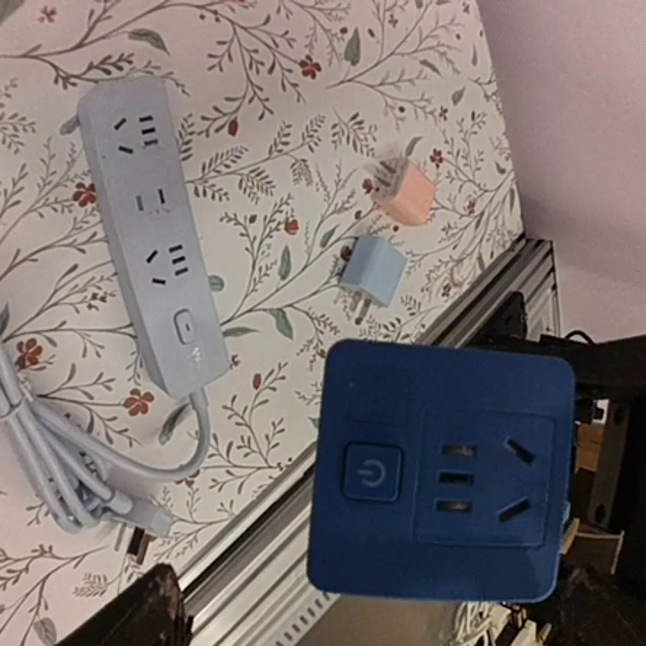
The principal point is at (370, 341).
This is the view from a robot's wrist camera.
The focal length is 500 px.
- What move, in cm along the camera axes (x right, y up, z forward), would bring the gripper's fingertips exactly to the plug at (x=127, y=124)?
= (-12.0, 16.0, 11.6)
